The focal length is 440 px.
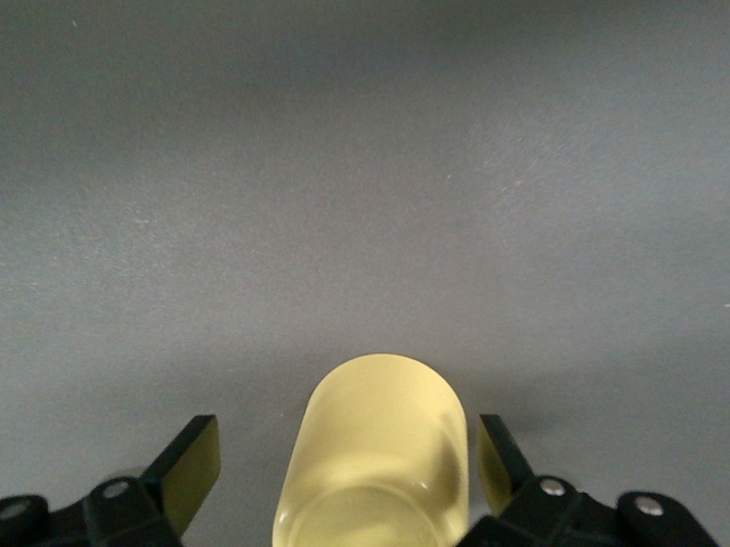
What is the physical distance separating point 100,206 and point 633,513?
8.99 inches

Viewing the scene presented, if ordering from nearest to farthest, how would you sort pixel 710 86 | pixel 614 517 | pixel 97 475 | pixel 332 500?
pixel 614 517 → pixel 332 500 → pixel 710 86 → pixel 97 475

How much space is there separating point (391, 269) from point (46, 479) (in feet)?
0.646

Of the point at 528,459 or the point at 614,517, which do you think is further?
the point at 528,459

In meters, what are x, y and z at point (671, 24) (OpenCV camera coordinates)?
(0.132, -0.109, 0.190)

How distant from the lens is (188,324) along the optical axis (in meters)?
0.206

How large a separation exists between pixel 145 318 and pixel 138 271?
2.2cm

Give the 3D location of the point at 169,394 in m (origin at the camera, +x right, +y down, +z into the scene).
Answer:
(-0.094, 0.057, 0.208)

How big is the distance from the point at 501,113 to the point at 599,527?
16.1 centimetres

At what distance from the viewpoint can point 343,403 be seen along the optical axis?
0.162m

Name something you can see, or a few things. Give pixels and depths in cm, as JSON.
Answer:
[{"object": "yellow cup", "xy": [376, 457], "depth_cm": 12.7}]

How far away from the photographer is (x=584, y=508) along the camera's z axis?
101mm

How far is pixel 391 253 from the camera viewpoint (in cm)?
20.0

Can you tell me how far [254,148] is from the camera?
20.0 centimetres

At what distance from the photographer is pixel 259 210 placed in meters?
0.202

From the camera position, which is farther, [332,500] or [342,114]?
[342,114]

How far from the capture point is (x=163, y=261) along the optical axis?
0.672 feet

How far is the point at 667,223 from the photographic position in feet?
0.639
